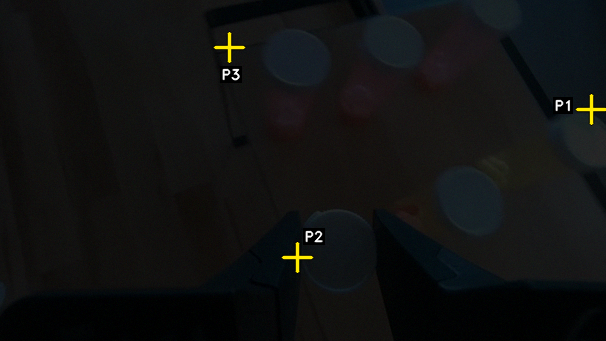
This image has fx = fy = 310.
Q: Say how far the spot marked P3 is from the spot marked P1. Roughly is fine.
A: Approximately 1956 mm
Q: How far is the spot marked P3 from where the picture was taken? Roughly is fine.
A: Approximately 363 mm
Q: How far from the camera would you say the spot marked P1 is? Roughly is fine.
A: Approximately 1557 mm
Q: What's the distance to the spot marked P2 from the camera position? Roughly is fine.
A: Approximately 85 mm
